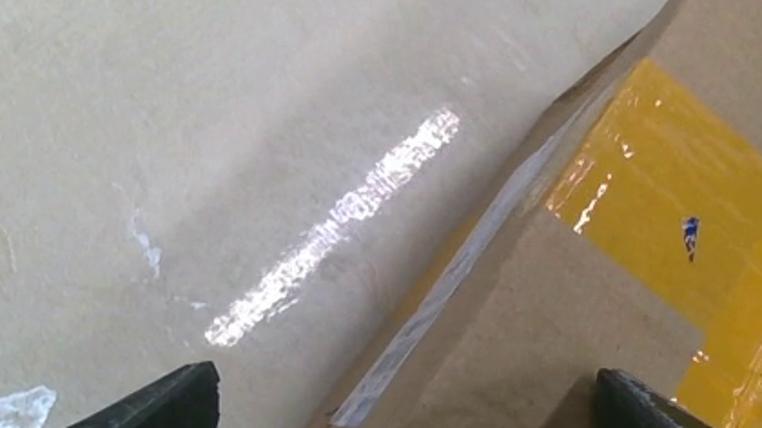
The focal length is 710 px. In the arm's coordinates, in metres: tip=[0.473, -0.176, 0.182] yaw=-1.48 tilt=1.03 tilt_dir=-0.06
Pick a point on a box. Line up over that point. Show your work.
Box: pixel (681, 231)
Spot straight below the gripper: (402, 381)
Offset right in the picture: about 0.063 m
Offset up in the picture: about 0.033 m
Picture right, in the arm's axes = (cos(yaw), sin(yaw)) = (cos(-1.48), sin(-1.48)) = (0.091, -0.996)
Picture up, in the arm's axes = (-sin(yaw), cos(yaw)) = (0.996, 0.091)
Move = offset right * picture right + offset up * picture up = 0.063 * (0.091, -0.996) + 0.033 * (0.996, 0.091) = (0.039, -0.060) m
New position = tip + move = (0.473, -0.176) + (0.039, -0.060) = (0.512, -0.236) m
Distance to move = sqrt(0.039^2 + (-0.060)^2) = 0.072 m
Lined up to begin with (within 0.02 m)? 0.072 >= 0.02, so no
